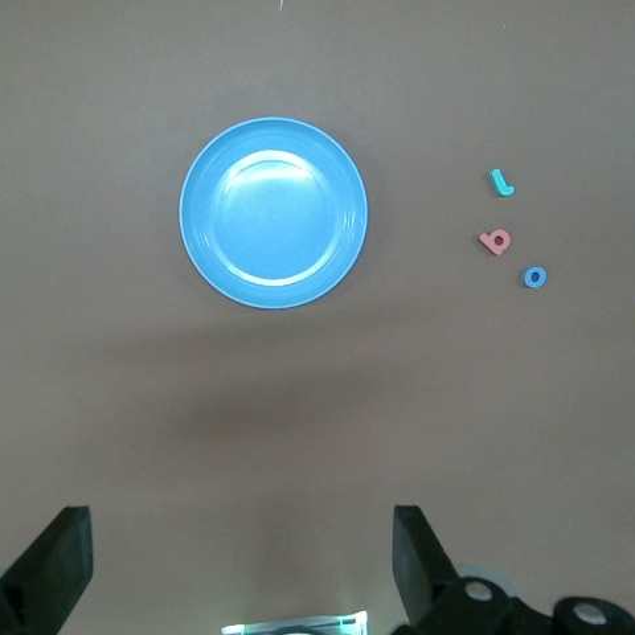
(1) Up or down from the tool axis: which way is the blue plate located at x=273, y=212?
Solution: Up.
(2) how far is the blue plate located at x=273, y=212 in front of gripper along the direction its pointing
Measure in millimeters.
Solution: Roughly 408 mm.
